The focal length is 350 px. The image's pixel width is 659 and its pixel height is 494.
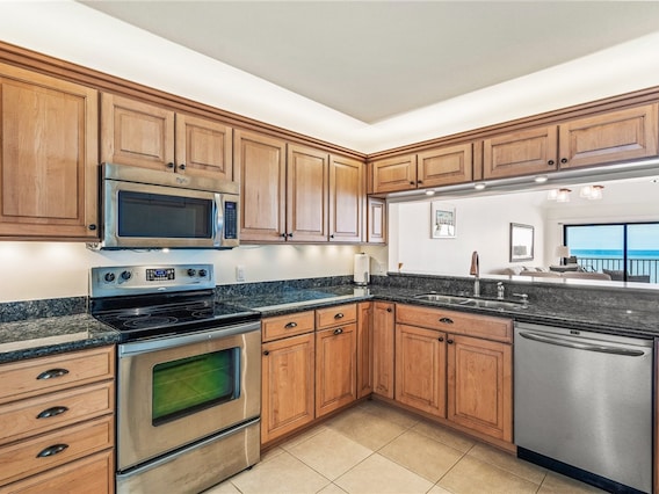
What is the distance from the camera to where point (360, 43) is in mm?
2036

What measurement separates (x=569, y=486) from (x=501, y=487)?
0.40m

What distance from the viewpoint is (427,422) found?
112 inches

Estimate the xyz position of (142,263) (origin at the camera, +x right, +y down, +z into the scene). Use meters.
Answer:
(-1.27, 0.11, 2.32)

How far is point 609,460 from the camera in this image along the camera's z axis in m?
2.02

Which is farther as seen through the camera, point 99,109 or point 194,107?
point 194,107

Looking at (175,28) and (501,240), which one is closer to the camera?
(175,28)

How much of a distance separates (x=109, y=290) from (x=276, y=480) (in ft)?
5.09

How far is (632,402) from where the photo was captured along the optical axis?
6.42ft

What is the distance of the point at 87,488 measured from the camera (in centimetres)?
158

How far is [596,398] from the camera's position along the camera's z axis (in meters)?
2.06

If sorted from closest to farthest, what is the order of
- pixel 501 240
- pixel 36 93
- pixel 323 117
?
pixel 36 93 → pixel 323 117 → pixel 501 240

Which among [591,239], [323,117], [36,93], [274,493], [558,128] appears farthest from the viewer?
[591,239]

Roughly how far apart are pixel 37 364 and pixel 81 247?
872mm

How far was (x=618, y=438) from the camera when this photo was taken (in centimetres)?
200

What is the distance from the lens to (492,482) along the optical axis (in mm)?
2152

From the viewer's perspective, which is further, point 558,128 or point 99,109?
point 558,128

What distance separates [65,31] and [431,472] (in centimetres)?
337

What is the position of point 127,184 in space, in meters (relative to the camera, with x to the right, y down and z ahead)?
(-1.13, -0.35, 1.90)

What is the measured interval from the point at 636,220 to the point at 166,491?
8.55 meters

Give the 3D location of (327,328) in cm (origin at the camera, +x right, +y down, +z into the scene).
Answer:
(-2, 64, 273)

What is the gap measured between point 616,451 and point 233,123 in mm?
3087

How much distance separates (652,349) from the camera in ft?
6.28
